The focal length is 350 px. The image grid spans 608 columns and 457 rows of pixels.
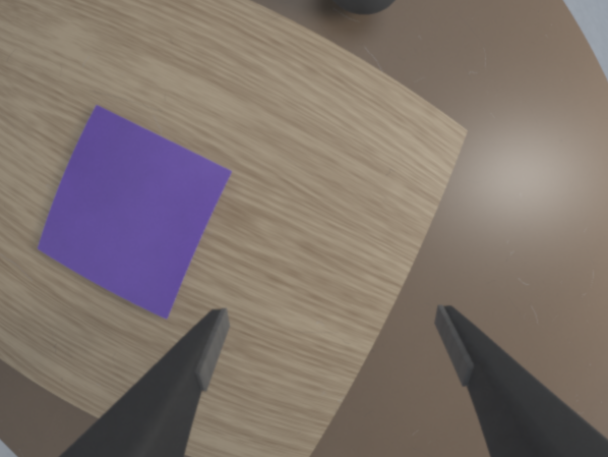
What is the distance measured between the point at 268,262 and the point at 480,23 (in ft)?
0.71

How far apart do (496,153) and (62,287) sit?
0.27 m

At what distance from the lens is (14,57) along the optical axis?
135 millimetres

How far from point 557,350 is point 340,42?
29.6cm

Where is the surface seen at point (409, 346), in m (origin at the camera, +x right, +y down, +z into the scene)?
(0.064, 0.073, 0.196)

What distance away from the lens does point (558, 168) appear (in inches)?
8.41

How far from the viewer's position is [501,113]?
19.9 cm

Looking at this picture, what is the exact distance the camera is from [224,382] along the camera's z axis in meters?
0.17

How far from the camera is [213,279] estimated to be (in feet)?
0.55

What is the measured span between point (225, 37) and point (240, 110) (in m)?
0.04

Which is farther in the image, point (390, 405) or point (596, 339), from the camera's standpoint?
point (596, 339)

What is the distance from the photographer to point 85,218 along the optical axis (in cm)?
15.0

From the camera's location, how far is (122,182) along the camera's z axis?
0.15 meters

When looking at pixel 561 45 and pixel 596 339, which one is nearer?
pixel 561 45

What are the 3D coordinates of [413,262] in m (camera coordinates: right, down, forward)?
(0.062, 0.019, 0.190)

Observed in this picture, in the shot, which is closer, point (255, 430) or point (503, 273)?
point (255, 430)

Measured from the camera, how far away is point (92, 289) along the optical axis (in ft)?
0.51
